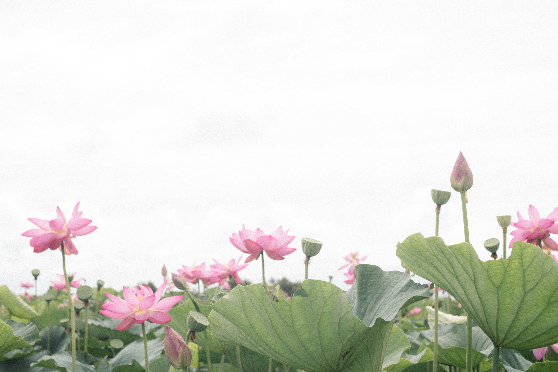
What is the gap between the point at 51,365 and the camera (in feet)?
5.47

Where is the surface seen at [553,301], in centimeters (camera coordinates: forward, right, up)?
(91, 52, -22)

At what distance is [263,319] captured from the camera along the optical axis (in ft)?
3.34

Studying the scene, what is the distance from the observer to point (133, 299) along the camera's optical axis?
1.28 m

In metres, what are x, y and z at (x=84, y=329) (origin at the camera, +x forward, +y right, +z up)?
(2.85, -1.15, -0.84)

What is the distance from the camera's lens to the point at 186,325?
1.72 meters

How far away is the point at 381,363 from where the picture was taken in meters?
1.05

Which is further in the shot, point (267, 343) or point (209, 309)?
point (209, 309)

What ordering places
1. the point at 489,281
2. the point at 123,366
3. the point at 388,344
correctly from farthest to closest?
the point at 123,366
the point at 388,344
the point at 489,281

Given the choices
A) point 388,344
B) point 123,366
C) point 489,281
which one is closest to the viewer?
point 489,281

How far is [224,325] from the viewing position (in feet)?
3.46

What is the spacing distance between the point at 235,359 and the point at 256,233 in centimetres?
69

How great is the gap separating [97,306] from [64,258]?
83.9 inches

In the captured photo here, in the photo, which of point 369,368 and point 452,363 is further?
point 452,363

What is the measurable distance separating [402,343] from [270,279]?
5056mm

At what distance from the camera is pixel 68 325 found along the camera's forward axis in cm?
253

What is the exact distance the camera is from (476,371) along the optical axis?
151cm

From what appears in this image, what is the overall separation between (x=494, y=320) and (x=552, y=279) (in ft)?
0.46

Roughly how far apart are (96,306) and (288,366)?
217 cm

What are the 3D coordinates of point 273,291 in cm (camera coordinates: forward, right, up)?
(146, -2, -32)

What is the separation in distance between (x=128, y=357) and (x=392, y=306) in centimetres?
121

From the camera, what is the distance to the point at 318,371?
1.08m

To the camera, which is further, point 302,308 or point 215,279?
point 215,279
